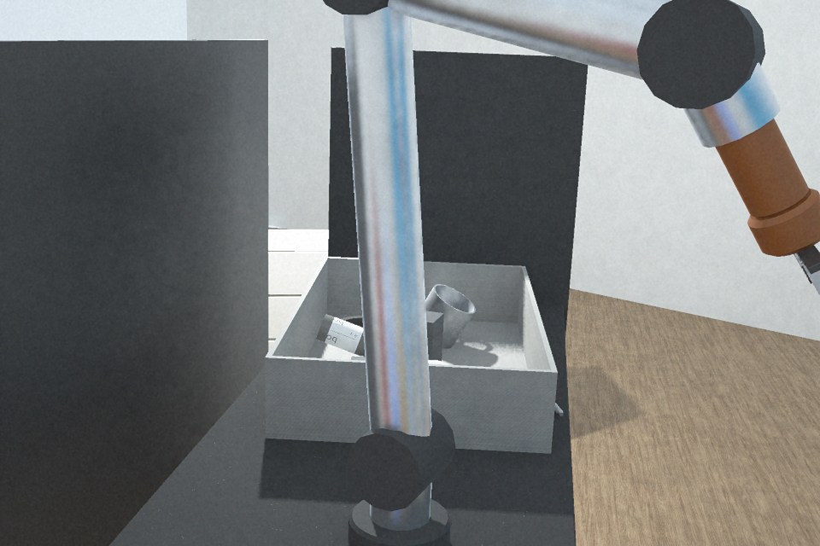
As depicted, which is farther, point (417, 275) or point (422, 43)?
point (422, 43)

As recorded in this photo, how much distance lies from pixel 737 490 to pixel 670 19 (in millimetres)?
2380

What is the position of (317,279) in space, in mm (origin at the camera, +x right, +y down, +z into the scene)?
(-170, 12, 1709)

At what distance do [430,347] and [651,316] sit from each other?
3.188 metres

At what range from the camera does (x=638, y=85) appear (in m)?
4.564

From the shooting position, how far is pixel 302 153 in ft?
19.689

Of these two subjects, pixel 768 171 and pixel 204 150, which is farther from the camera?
pixel 204 150

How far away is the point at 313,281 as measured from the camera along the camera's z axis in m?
1.673

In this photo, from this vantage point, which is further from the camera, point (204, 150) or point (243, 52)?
point (243, 52)

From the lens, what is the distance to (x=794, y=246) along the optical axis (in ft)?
2.515

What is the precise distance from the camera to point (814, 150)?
412.9 cm

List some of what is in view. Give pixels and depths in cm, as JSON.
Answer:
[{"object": "mug", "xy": [451, 315], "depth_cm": 165.1}]

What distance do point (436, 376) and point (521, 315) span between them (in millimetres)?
544

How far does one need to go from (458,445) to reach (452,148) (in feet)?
2.754

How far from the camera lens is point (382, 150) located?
0.920 metres

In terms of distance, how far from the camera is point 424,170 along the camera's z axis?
1.985 meters

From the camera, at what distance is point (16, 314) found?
1.087 meters

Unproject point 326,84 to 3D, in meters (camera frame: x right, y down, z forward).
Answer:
(-0.517, -1.170, 5.776)
